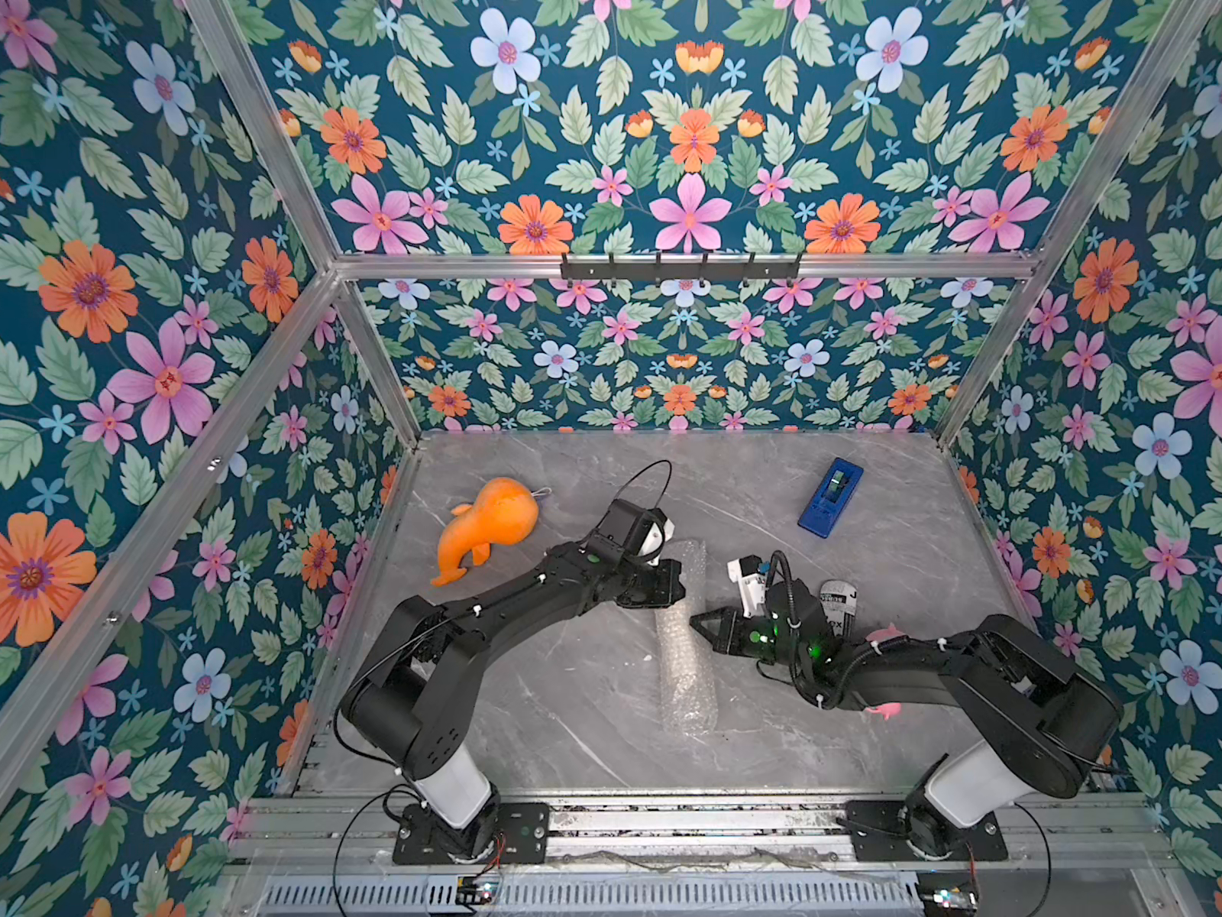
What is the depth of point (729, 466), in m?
1.174
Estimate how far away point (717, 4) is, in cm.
68.8
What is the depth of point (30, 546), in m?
0.512
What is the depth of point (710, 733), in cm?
83.3
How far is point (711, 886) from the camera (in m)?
0.717
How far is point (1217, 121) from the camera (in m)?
0.676
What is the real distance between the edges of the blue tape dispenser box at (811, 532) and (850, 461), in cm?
16.7
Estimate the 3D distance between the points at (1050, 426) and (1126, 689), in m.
0.422
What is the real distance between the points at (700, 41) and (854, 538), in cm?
81.8
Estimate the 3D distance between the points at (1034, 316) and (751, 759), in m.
0.899
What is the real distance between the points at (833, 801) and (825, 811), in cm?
2.0
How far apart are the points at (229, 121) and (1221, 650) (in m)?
1.434
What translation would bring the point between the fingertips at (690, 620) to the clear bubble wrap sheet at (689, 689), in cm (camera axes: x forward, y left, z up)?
-6.2, 0.7, -8.6
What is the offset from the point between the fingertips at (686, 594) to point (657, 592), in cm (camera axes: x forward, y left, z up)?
-8.9, 4.7, 2.1
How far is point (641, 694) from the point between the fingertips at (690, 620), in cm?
14.0
